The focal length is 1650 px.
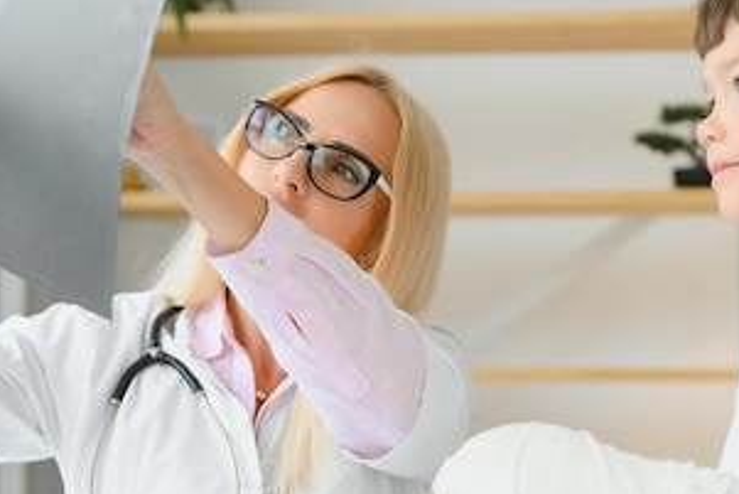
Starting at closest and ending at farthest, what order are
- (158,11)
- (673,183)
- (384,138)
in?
(158,11)
(384,138)
(673,183)

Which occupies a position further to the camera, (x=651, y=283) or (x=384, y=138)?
(x=651, y=283)

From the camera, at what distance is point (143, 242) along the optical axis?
3852mm

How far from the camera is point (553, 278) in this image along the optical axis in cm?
368

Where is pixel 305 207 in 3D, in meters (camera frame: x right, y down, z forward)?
(-0.06, -0.04, 1.58)

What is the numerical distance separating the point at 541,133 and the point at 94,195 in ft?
9.22

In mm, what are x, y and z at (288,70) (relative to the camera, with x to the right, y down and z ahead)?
(-188, -410, 3845)

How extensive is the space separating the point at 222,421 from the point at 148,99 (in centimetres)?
45

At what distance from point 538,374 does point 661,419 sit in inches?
20.8

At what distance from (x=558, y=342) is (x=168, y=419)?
88.7 inches

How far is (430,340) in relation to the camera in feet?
5.10

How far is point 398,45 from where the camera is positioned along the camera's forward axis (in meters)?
3.56

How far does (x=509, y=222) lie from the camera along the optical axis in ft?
12.4

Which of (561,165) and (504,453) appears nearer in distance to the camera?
(504,453)

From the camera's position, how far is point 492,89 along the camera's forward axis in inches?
150

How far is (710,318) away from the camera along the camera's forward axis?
3713 millimetres

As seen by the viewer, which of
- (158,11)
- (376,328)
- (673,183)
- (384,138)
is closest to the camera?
(158,11)

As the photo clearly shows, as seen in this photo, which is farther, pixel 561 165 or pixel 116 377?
pixel 561 165

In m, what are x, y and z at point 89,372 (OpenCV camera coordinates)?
(-0.27, 0.12, 1.60)

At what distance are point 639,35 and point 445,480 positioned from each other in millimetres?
2452

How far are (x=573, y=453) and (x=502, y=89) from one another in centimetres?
282

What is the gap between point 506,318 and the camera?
366cm

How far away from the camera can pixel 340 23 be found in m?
3.41
